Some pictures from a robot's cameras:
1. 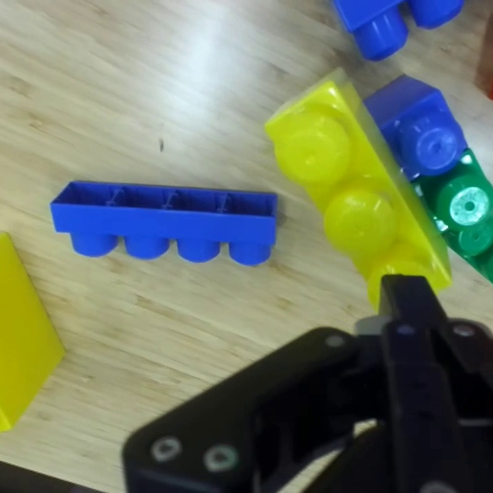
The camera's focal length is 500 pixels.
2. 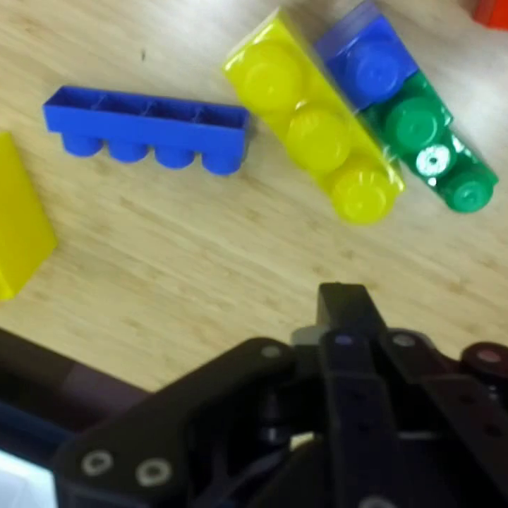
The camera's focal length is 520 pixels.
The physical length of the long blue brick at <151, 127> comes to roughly 13.1 centimeters.
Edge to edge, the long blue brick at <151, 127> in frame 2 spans 4.3 centimeters.
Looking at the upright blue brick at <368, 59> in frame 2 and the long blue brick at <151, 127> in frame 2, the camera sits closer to the upright blue brick.
